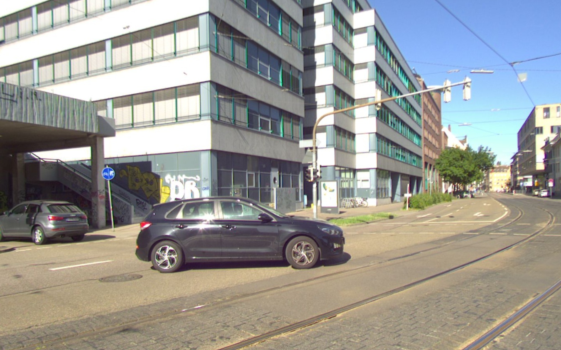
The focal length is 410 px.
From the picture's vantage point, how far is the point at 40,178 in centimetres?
2491

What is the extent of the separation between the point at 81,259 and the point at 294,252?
649cm

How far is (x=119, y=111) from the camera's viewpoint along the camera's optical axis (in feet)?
86.8

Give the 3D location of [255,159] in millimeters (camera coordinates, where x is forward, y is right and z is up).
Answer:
(27575, -1665, 1011)

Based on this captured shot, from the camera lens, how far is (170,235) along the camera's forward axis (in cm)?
785

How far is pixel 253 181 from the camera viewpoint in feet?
90.6

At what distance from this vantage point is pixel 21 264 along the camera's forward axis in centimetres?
1044

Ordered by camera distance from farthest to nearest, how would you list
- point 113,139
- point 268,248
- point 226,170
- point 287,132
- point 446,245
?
point 287,132 > point 226,170 > point 113,139 > point 446,245 > point 268,248

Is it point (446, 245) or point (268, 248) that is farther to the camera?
point (446, 245)

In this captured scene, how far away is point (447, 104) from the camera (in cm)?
1752

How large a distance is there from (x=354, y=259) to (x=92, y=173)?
22.8 metres

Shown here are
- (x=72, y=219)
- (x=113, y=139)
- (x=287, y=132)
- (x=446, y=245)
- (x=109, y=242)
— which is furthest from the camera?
(x=287, y=132)

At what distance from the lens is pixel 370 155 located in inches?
1786

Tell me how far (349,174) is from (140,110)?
25.2 meters

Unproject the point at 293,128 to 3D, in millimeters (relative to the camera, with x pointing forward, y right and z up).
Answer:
(33801, 1049, 3625)

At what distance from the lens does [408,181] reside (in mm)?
65462

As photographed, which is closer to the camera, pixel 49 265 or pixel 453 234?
pixel 49 265

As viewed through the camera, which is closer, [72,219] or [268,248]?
[268,248]

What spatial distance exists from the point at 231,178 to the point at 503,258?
58.7 ft

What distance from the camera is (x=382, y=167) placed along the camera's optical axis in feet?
156

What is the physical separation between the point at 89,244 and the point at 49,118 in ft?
19.4

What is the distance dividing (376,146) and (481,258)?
3740cm

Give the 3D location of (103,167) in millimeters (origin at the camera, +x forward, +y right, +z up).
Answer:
(22278, -9658, 415)
